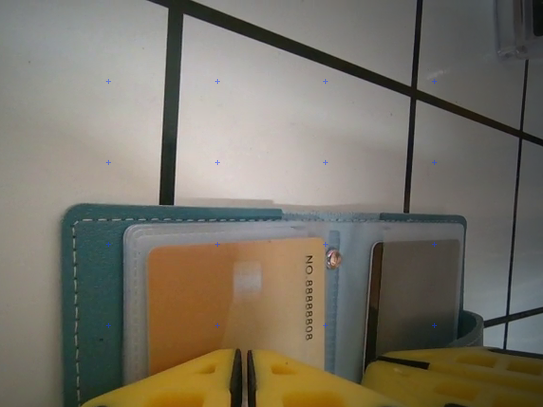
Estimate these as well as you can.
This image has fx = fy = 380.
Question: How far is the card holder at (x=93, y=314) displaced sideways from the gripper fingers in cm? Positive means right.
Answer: -3.3

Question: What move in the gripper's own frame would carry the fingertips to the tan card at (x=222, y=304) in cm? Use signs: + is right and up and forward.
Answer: -0.5, 1.3, 0.8

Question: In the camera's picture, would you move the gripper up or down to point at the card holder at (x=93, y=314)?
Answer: up

